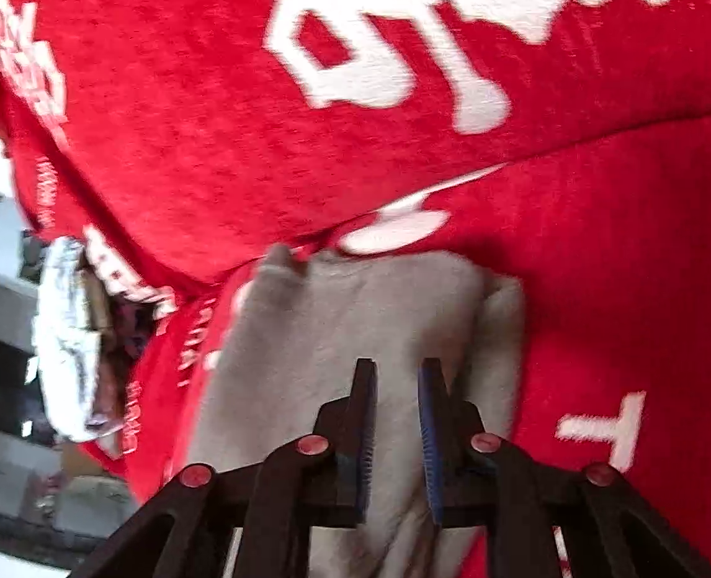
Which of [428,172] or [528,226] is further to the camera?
[428,172]

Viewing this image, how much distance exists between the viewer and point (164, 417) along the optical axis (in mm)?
588

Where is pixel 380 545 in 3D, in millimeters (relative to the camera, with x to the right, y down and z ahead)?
(7, 97, 121)

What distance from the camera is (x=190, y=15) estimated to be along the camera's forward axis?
14.2cm

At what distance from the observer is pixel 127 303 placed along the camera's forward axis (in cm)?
85.1

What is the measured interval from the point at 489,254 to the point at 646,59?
5.02 inches

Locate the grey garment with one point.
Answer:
[353, 334]

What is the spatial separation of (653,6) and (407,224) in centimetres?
20.3

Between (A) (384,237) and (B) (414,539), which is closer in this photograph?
(B) (414,539)

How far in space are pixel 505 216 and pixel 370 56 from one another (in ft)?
0.367

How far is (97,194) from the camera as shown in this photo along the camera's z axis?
0.476 meters

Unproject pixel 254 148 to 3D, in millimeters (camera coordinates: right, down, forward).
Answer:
(-61, -82, 211)

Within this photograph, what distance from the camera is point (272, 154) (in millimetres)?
212

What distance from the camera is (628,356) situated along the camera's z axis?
0.118 meters

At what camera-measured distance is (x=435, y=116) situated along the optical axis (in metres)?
0.154

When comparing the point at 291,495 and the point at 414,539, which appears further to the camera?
the point at 414,539

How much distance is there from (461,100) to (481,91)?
0.033ft

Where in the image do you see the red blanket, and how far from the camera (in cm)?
(681, 254), 11.2 cm

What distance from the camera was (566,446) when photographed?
0.123m
